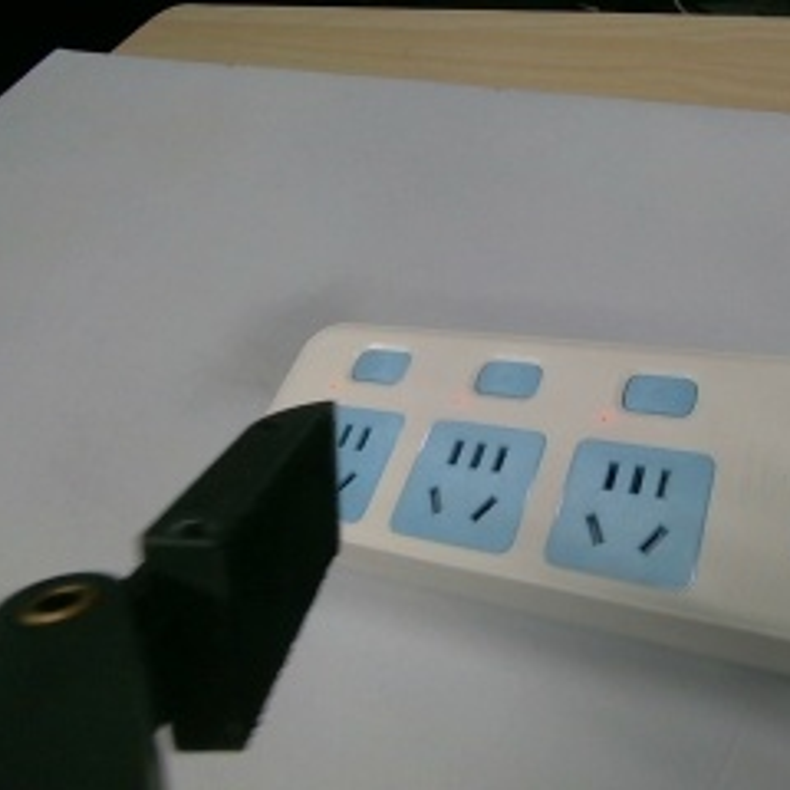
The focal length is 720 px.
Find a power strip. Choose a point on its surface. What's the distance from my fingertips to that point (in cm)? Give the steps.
Where the fingertips would meet: pixel (555, 436), depth ≈ 11.2 cm
Power strip: pixel (571, 475), depth ≈ 17.4 cm
Forward = object depth - fingertip depth = 17.4 - 11.2 = 6.2 cm
Right of the fingertips ≈ 0.9 cm
Down from the fingertips ≈ 1.3 cm
Straight-line distance = sqrt(forward^2 + right^2 + down^2) = sqrt(6.2^2 + 0.9^2 + 1.3^2) = 6.4 cm
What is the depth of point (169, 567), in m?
0.066
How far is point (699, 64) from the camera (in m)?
0.330
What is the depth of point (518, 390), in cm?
19.4
